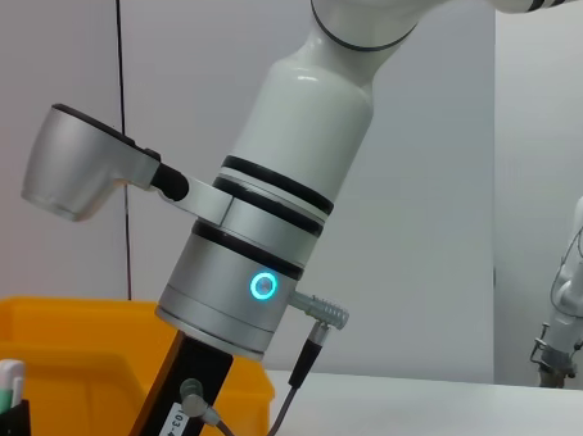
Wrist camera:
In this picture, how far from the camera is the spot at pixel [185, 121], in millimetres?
The depth is 868 millimetres.
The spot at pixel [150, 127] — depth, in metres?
I'd say 0.880 metres.
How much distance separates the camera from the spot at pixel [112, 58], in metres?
Approximately 0.877 metres.
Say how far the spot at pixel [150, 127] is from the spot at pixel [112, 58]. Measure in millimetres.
86 millimetres or so.
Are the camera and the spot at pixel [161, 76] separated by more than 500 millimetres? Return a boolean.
true
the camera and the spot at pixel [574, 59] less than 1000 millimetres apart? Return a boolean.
false
